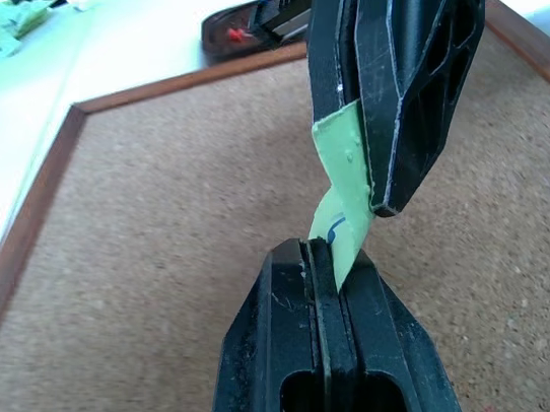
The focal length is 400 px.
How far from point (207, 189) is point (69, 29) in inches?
15.10

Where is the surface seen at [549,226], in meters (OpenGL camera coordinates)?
(0.098, -0.007, -0.141)

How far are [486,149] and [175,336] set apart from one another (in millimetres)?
151

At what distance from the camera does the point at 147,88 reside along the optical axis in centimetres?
28.3

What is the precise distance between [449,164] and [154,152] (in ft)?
0.52

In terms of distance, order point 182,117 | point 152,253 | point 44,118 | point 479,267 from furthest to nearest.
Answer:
point 44,118 → point 182,117 → point 152,253 → point 479,267

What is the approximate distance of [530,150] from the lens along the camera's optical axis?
0.17 m

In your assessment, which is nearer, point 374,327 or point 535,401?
point 374,327

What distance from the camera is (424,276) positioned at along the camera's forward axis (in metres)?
0.14

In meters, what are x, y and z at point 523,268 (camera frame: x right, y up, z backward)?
(0.084, -0.021, -0.133)

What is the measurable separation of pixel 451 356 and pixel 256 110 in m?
0.17

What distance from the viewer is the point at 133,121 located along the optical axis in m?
0.27

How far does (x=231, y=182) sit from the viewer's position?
7.78 inches

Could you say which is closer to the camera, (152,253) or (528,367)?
(528,367)

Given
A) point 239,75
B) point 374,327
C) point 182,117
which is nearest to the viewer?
point 374,327

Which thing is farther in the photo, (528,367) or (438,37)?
(528,367)

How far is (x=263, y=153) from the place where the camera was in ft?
0.68

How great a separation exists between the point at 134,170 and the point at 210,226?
0.07 meters

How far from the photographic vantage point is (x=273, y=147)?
0.21 meters

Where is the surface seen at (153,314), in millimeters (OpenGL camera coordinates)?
(-48, -43, -155)

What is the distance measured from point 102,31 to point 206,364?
0.41 m

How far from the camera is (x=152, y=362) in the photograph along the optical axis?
0.14 m

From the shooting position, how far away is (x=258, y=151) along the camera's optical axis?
210mm
